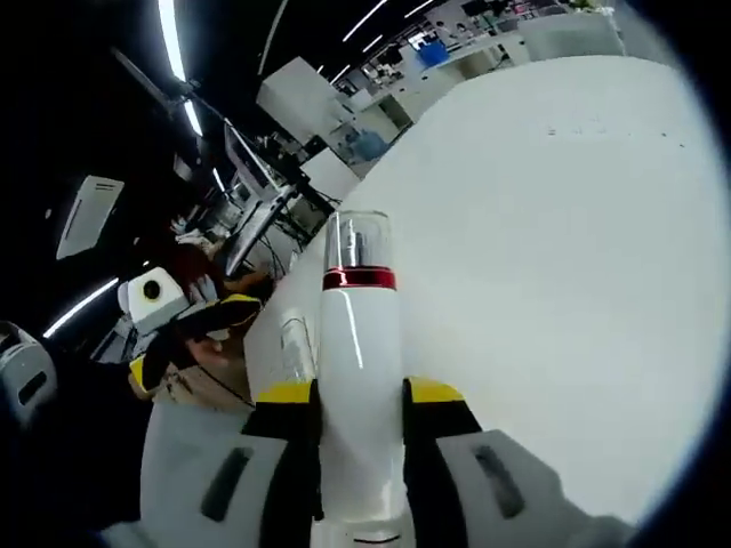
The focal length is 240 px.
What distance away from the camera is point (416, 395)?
0.286ft

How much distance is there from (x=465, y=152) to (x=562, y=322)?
1.069 feet

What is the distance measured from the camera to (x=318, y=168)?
6.056ft

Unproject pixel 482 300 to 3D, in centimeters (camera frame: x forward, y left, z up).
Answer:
(18.6, -10.1, -2.3)

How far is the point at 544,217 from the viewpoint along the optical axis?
0.584 ft

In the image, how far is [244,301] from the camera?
0.214m

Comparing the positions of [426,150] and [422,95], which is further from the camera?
[422,95]

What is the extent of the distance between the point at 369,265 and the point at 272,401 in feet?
0.228

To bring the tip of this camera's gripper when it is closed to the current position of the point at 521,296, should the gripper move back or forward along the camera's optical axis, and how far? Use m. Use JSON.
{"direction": "forward", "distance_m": 0.034}

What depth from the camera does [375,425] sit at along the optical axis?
8.3 cm

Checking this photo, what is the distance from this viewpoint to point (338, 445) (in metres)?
0.080

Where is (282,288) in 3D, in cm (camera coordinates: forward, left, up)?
(53.6, 18.6, -3.3)

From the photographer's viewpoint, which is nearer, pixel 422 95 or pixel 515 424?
pixel 515 424

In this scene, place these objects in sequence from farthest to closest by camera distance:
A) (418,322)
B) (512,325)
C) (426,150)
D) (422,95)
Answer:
(422,95)
(426,150)
(418,322)
(512,325)

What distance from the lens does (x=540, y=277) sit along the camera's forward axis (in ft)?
0.510

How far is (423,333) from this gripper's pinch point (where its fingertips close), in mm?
94

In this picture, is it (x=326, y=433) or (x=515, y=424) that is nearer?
(x=326, y=433)

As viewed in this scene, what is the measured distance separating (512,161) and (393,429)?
1.074ft

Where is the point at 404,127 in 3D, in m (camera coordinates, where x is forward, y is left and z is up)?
(3.248, -0.655, 2.307)

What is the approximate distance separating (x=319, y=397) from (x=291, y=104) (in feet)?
15.627

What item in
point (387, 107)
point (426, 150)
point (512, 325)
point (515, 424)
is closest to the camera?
point (515, 424)

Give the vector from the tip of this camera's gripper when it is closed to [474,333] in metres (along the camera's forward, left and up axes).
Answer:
(0.047, -0.078, 0.007)

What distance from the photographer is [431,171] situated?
0.381 meters

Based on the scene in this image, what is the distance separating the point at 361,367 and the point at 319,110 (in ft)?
15.608

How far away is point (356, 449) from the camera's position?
0.260ft

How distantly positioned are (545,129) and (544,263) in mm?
246

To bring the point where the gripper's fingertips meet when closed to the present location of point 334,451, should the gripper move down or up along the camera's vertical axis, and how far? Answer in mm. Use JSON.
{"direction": "down", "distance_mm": 19}
